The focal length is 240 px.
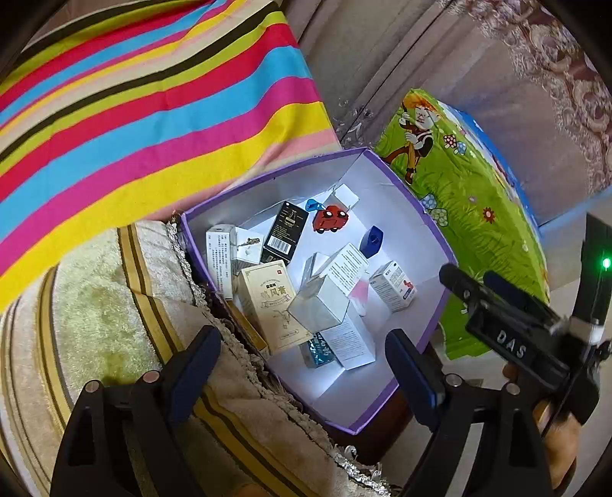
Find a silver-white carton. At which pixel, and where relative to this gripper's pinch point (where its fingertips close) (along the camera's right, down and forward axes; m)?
(318, 306), offset (0.014, 0.002, 0.075)

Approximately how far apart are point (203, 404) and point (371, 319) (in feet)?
0.992

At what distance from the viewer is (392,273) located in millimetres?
340

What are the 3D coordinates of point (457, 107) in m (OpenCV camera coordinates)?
(0.669, -0.675, 0.676)

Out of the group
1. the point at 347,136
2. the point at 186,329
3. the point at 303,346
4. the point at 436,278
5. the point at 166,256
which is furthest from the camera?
the point at 347,136

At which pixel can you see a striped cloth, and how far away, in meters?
(153, 114), 0.204 meters

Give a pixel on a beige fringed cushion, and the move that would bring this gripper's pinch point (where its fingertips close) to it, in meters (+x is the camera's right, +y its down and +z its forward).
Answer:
[115, 306], offset (-0.090, -0.015, -0.044)

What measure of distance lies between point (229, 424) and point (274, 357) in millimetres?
194

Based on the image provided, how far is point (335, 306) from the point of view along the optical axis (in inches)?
8.03

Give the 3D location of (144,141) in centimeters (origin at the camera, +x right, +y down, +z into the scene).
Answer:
(-17.0, -13.3, 18.7)

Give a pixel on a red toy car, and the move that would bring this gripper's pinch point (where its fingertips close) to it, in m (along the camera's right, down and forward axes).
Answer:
(330, 218), offset (0.042, -0.103, 0.213)

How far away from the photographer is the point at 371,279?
0.358 metres

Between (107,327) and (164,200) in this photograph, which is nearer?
(107,327)

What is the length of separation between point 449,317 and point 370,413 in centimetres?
61.0

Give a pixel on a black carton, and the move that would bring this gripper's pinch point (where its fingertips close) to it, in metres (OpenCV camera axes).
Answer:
(285, 231), offset (-0.020, -0.077, 0.163)

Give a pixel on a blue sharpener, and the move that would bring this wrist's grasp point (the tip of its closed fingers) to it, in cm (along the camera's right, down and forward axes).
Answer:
(371, 246), offset (11.1, -6.4, 23.2)

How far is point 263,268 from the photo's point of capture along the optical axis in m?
0.251

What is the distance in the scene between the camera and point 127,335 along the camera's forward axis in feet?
0.262

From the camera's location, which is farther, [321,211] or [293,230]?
[321,211]

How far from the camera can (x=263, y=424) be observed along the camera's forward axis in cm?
8.8

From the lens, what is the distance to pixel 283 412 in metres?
0.105

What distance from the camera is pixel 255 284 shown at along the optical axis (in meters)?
0.240

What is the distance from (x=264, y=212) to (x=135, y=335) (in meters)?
0.248
